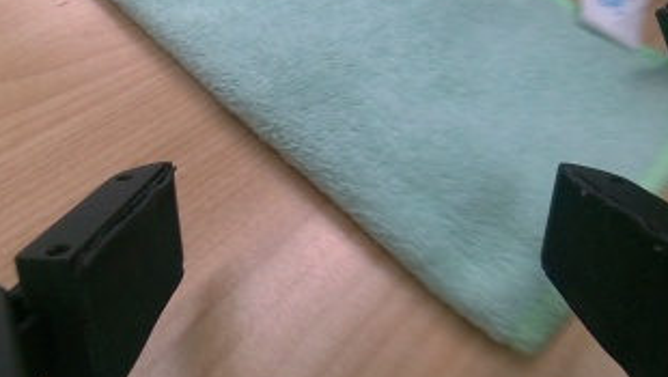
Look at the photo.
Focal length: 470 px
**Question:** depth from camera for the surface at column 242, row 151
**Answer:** 5.5 in

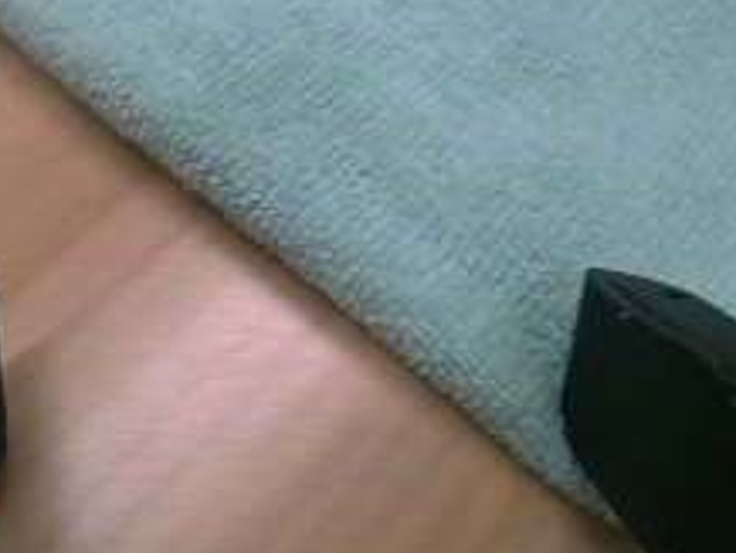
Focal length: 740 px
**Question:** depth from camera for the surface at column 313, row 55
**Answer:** 4.6 in

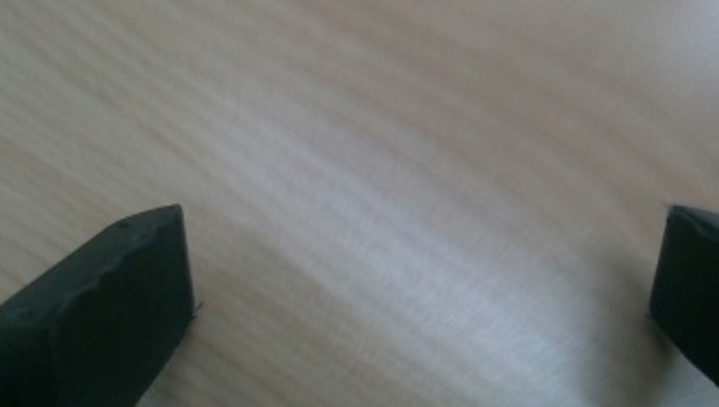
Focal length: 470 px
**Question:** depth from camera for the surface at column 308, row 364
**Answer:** 3.7 in

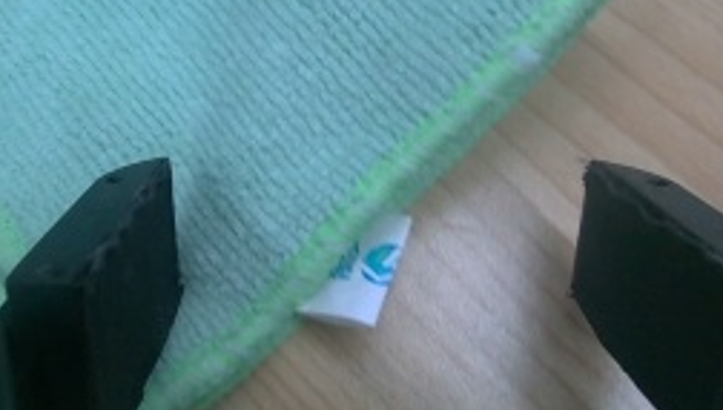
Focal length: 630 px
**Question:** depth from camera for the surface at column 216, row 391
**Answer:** 4.1 in

